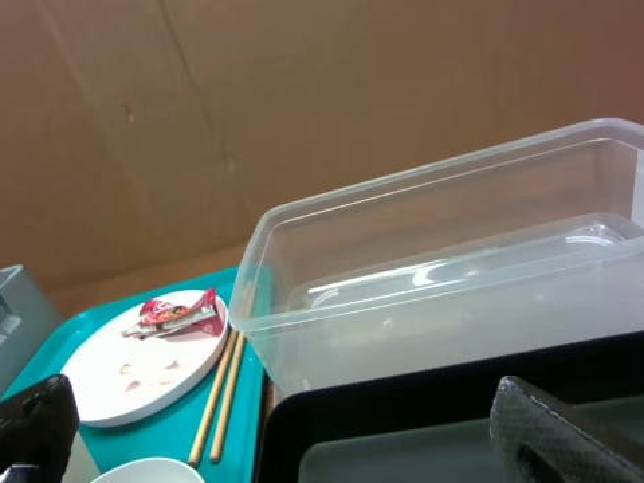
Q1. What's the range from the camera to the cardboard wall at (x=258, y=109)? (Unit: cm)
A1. 56

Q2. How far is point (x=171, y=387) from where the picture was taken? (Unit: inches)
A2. 15

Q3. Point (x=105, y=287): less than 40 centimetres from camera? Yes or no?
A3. no

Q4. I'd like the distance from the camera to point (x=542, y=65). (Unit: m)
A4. 0.54

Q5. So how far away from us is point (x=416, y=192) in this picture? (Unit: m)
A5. 0.42

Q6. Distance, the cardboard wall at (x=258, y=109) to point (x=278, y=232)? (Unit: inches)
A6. 9

